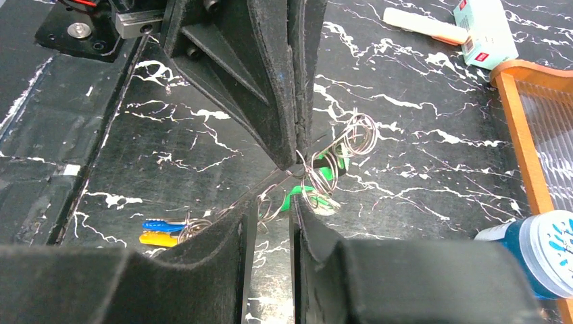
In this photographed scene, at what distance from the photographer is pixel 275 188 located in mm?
258

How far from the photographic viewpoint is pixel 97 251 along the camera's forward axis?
0.110ft

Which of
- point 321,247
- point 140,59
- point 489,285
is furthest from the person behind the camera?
point 140,59

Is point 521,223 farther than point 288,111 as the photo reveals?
Yes

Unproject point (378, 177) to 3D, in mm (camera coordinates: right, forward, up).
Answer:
(90, 290, -12)

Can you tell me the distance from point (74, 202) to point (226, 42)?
0.19 metres

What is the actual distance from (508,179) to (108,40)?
0.45 metres

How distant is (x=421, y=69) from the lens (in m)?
0.37

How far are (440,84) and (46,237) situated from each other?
0.43 m

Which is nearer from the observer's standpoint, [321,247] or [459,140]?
[321,247]

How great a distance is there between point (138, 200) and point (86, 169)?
0.169 ft

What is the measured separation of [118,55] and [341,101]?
0.23 m

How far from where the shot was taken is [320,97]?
0.32m

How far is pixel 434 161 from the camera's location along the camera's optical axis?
1.030 feet

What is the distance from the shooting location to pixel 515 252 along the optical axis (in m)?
0.23

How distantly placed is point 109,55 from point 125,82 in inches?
1.32

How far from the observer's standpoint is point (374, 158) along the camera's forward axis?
0.30 meters

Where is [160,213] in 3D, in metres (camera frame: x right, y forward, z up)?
(-0.101, 0.233, -0.039)

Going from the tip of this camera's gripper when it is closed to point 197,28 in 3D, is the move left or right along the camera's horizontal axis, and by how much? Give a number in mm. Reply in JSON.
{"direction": "left", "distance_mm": 31}

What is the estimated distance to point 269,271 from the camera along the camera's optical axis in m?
0.23

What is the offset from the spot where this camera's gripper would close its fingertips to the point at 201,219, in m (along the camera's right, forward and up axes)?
(-0.061, 0.088, -0.026)

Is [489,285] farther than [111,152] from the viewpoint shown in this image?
No

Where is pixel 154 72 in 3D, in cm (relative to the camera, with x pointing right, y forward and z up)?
(-13.1, 28.7, 9.1)

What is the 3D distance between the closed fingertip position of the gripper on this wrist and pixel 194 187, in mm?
120

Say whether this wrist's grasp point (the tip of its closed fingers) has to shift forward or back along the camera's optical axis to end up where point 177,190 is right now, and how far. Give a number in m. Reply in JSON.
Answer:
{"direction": "forward", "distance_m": 0.094}

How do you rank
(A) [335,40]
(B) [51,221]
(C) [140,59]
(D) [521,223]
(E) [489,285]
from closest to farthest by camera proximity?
(E) [489,285] < (B) [51,221] < (D) [521,223] < (C) [140,59] < (A) [335,40]

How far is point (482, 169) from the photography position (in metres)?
0.33
